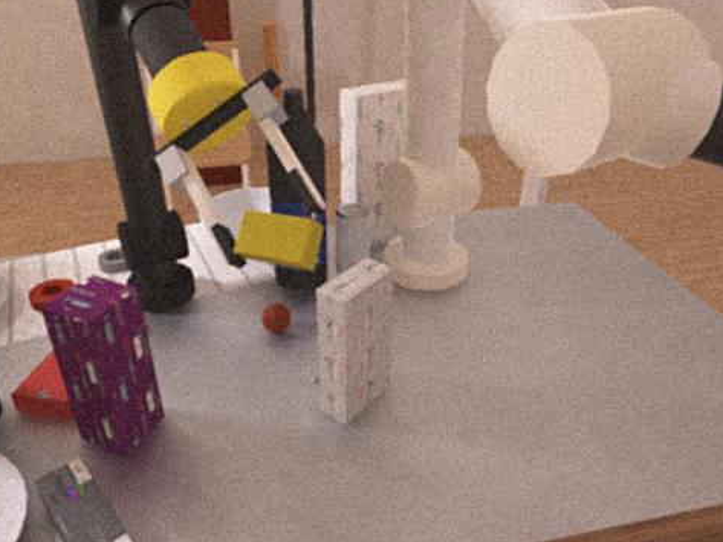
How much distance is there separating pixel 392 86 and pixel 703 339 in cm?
60.6

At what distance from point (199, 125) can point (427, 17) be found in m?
0.44

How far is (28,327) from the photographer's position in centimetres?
86.9

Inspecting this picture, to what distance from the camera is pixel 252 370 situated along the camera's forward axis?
79.7cm

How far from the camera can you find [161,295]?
34.97 inches

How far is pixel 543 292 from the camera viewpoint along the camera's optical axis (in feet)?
3.17

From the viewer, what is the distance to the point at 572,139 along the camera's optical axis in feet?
1.33

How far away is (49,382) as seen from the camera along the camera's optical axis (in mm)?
730

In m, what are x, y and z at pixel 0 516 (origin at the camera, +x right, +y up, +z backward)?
(-0.355, -0.242, -0.587)

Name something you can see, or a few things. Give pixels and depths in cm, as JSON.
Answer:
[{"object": "box", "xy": [355, 338], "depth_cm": 66.5}]

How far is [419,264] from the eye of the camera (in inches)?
38.08

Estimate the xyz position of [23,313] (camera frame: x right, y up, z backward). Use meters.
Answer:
(-0.514, -0.065, -0.898)

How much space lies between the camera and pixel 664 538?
1.358ft
